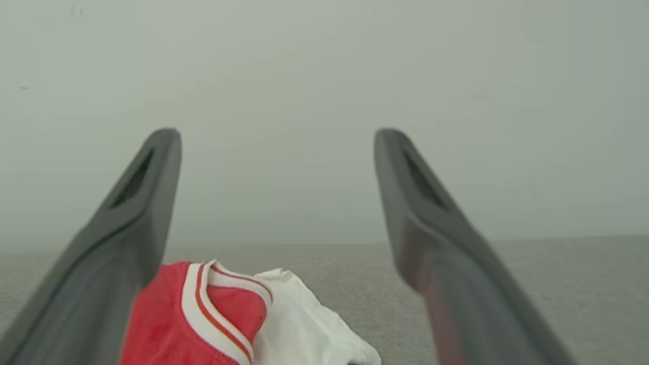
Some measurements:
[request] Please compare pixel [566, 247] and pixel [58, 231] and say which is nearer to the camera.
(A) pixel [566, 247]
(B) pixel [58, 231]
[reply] A
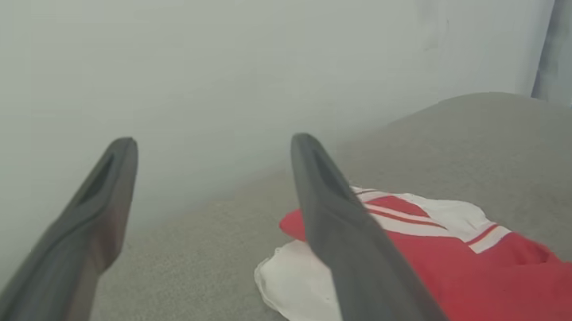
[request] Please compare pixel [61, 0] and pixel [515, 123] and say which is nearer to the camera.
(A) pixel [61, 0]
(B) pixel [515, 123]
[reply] A
